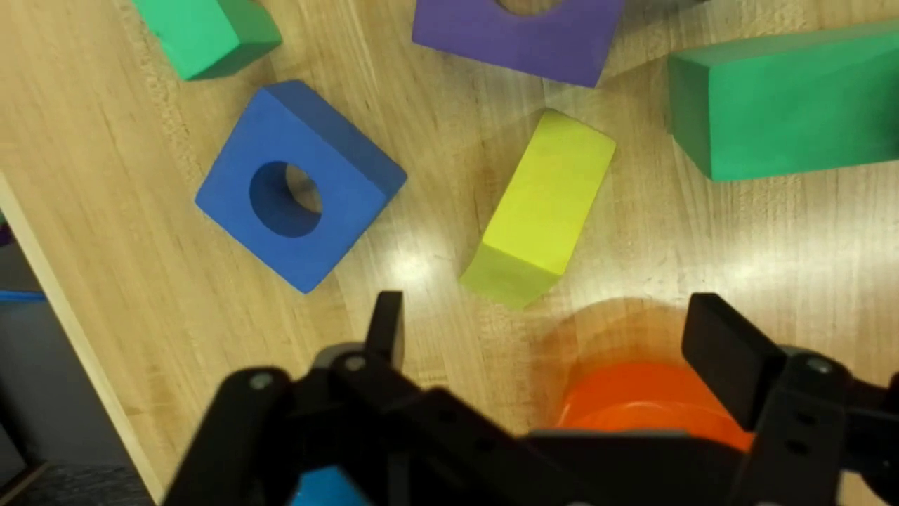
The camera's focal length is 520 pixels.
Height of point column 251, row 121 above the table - 3.7 cm
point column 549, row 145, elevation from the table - 1.6 cm
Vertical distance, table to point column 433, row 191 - 0.0 cm
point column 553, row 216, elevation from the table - 3.7 cm
